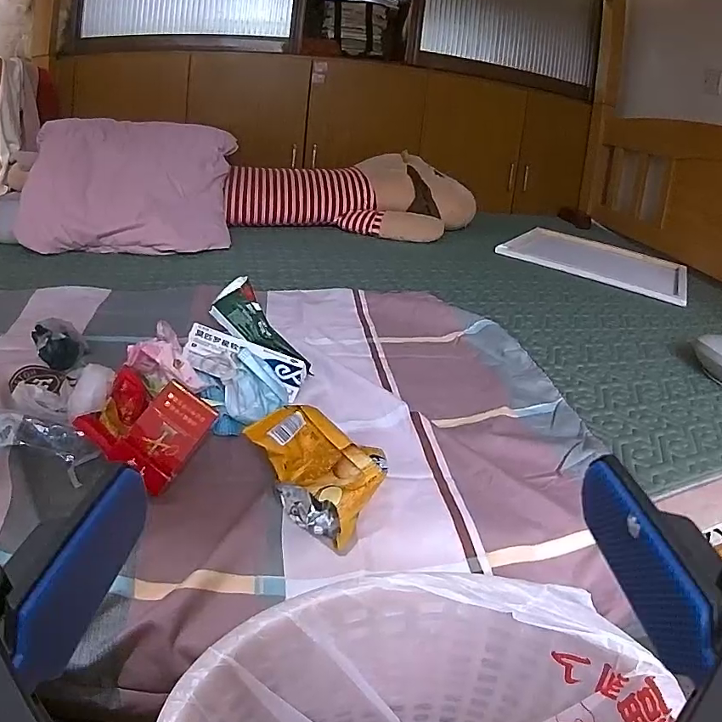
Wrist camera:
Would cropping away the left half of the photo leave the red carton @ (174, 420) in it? no
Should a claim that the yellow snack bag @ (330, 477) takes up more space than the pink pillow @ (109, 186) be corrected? yes
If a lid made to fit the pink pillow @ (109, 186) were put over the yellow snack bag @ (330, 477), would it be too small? no
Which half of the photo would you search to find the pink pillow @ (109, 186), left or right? left
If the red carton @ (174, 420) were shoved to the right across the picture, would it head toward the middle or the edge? the middle
